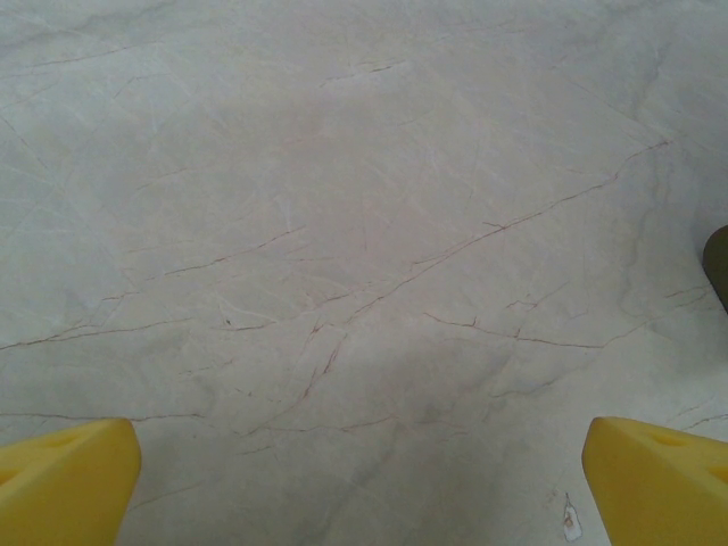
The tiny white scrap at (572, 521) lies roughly 7 cm from the fingertips.
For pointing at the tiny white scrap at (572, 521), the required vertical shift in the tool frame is down.
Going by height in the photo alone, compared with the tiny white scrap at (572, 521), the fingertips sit higher.
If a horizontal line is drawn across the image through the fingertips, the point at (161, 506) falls below it.
